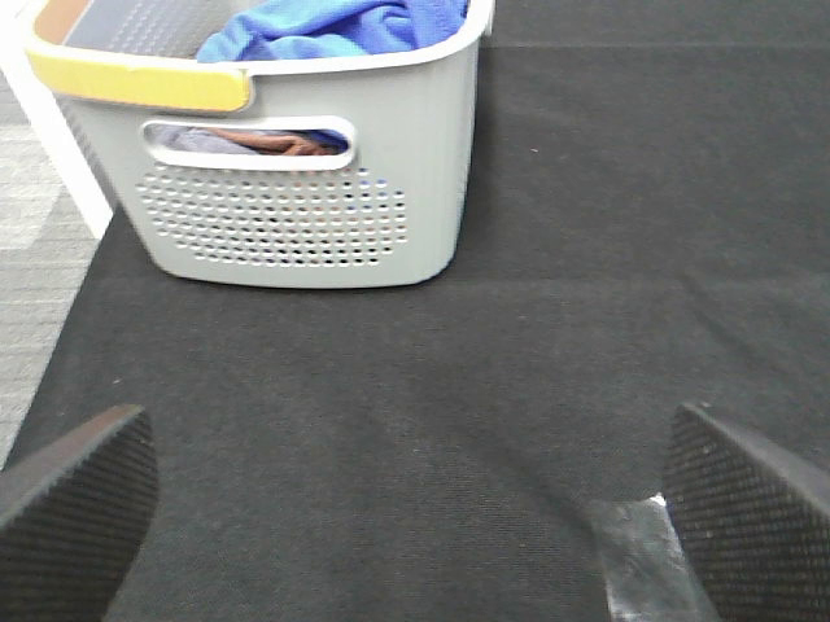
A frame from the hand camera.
Left or right: which way does the yellow handle travel to reach the basket at pixel (x=367, y=214) in this shot?
right
with the yellow handle as reference, is the basket at pixel (x=367, y=214) up or down in the image
down
With a forward move of 10 cm, do the fingertips end up beyond where they'd be level with the basket at pixel (x=367, y=214)? Return a boolean.
False
